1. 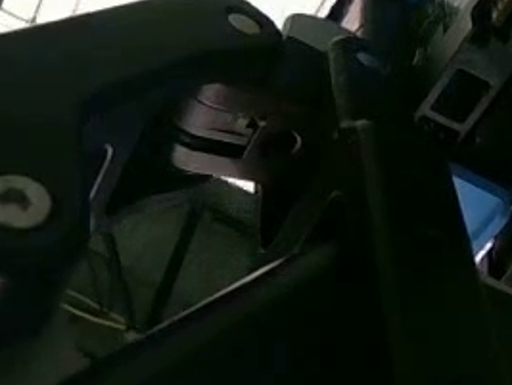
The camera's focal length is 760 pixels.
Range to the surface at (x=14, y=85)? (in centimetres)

8.5

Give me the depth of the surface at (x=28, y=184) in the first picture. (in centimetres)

7.5

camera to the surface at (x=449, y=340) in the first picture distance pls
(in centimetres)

7.2

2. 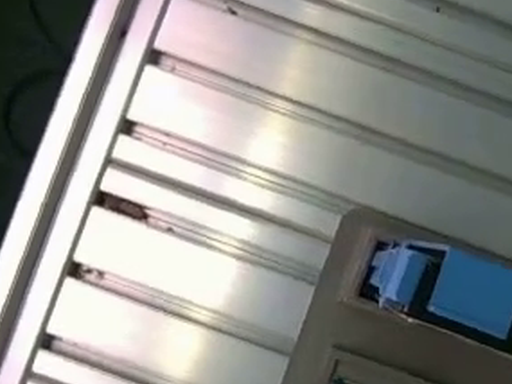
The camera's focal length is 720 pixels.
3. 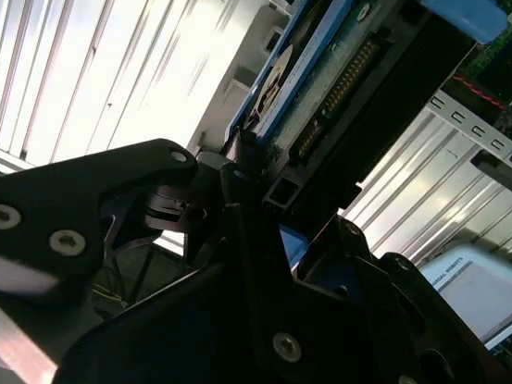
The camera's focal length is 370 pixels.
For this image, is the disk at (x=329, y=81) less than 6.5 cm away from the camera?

No.

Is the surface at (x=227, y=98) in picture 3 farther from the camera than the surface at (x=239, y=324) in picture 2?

Yes.

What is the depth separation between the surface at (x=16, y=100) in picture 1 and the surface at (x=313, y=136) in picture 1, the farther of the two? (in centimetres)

3.0

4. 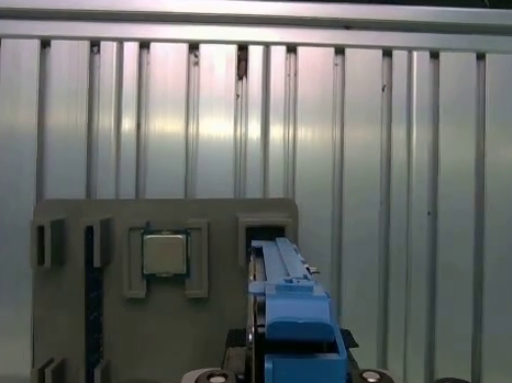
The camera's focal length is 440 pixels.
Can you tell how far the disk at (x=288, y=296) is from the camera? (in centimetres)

13.3

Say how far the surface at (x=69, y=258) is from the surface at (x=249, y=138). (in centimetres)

17.1

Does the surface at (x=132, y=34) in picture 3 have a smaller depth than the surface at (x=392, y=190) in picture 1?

No.

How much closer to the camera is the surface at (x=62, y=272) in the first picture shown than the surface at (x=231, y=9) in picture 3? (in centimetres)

33.7

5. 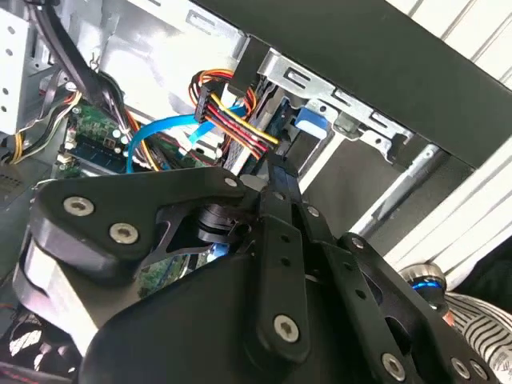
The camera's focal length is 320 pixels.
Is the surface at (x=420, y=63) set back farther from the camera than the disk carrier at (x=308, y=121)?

No.

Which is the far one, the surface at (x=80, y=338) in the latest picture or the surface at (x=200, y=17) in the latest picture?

surface at (x=200, y=17) in the latest picture

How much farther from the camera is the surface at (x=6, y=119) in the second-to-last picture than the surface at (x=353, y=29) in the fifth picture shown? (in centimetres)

23.6

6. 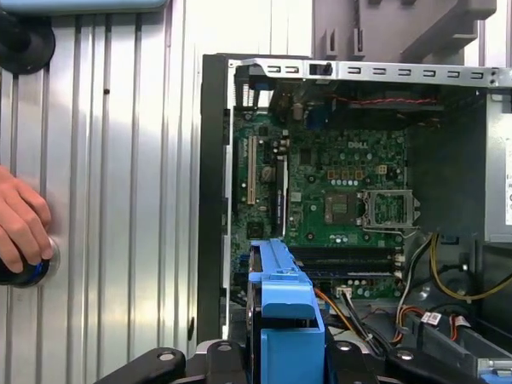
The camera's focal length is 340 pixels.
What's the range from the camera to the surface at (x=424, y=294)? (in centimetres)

45.4

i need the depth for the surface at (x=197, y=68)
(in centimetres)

45.9

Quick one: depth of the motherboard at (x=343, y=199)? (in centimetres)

44.1

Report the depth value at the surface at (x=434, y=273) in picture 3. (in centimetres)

55.0

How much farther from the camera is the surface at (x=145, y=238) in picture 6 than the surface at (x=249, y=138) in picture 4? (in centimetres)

9.4

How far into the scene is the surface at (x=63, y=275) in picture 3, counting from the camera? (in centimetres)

6.2

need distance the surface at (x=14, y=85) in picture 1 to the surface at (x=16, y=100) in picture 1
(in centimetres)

0.3

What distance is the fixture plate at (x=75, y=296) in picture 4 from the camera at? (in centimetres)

34.3

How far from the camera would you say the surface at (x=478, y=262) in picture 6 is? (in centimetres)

45.4

